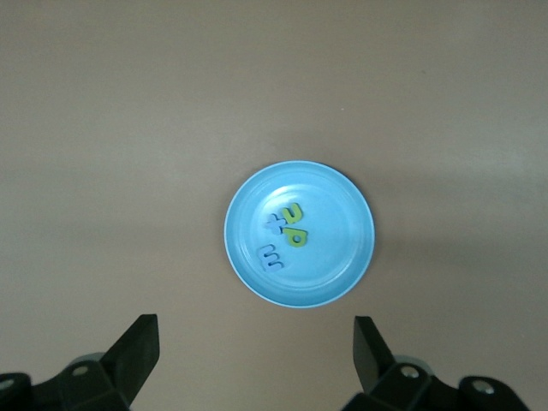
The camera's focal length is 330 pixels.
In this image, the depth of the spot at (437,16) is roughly 416mm.
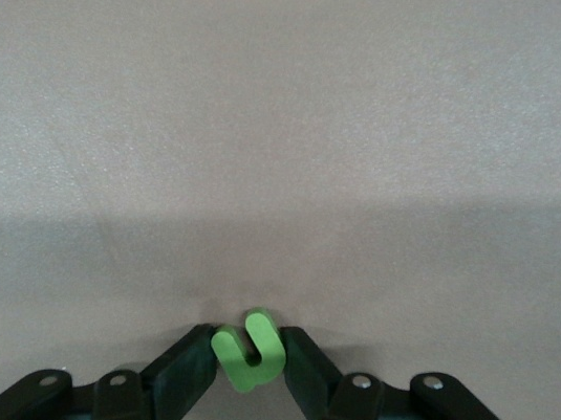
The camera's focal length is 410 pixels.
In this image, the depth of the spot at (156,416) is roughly 92mm.
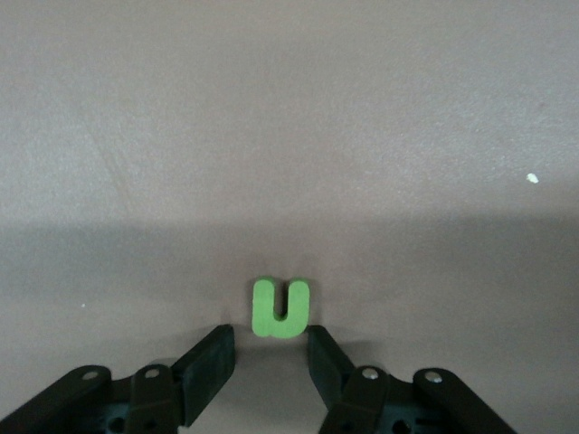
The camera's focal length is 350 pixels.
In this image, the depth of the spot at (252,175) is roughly 148mm.
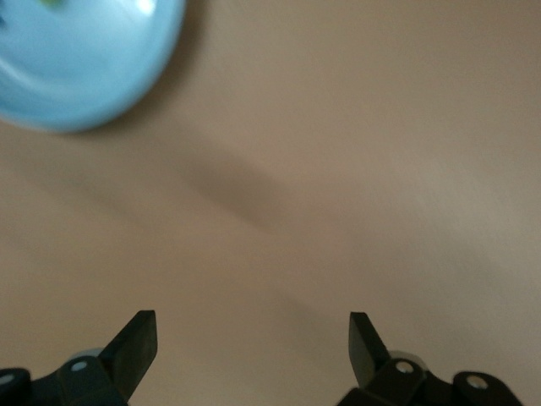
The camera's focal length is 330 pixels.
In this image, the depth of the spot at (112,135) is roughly 249mm.
